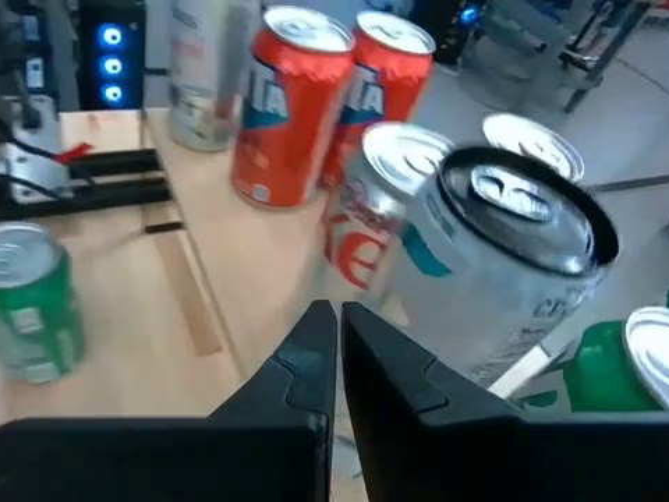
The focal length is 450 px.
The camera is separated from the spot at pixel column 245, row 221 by twelve inches.
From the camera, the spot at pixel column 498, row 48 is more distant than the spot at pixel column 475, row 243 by one hundred twenty-five inches.
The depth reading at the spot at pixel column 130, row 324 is sixteen inches.
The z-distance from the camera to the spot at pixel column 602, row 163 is one hundred nine inches.
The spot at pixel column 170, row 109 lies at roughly thirteen inches from the camera.
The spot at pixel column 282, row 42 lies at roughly ten inches from the camera.
